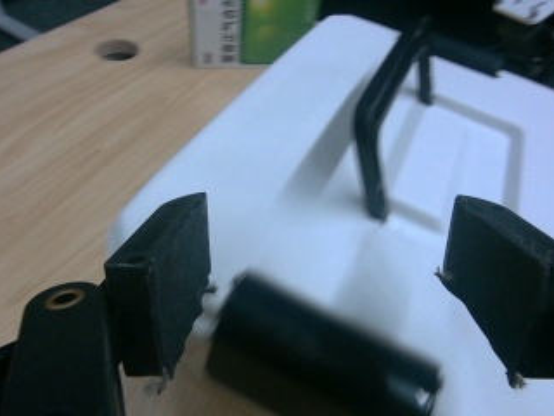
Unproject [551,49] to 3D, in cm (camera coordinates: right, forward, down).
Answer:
(24.5, 32.1, -14.1)

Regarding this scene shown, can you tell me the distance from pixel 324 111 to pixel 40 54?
39.9cm

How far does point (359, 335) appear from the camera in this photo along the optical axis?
11.7cm

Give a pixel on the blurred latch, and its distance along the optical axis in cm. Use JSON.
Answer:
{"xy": [317, 364], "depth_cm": 11.1}

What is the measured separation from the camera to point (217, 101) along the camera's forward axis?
16.58 inches

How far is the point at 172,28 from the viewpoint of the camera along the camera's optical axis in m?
0.510

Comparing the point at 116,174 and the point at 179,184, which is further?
the point at 116,174

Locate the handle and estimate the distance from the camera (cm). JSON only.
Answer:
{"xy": [367, 123], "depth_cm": 13.3}

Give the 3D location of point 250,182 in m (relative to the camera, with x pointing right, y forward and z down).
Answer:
(-0.011, 0.163, -0.011)

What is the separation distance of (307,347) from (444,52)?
0.214m

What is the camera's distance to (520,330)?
7.2 cm

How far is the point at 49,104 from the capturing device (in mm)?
386

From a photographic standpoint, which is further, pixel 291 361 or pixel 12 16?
pixel 12 16

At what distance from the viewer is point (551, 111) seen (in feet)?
0.725

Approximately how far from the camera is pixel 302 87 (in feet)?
0.675

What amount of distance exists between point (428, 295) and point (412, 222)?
0.037 m

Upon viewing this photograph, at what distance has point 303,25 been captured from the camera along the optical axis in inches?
17.25

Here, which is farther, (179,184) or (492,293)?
(179,184)

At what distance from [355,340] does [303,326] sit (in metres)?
0.017
